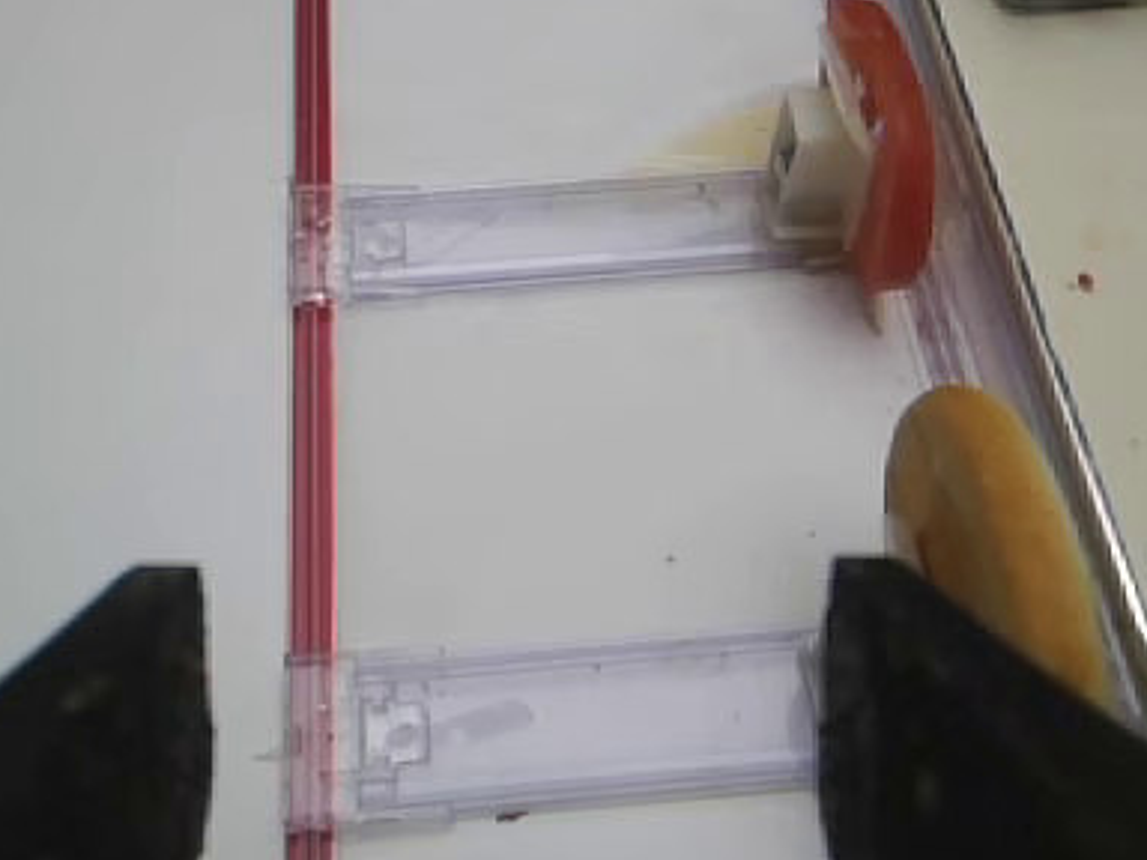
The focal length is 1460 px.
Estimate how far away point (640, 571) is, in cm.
35.4
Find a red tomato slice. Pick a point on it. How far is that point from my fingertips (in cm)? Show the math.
Where the fingertips would meet: pixel (521, 660), depth ≈ 12.1 cm
Red tomato slice: pixel (894, 231), depth ≈ 35.8 cm
Ahead = object depth - fingertip depth = 35.8 - 12.1 = 23.7 cm
Right of the fingertips ≈ 9.3 cm
Down from the fingertips ≈ -5.0 cm
Straight-line distance = √(ahead² + right² + down²) = √(23.7² + 9.3² + (-5.0)²) = 25.9 cm
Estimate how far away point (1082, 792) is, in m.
0.08
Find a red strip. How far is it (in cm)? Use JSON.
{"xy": [315, 476], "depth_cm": 37.0}
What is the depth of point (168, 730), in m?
0.11
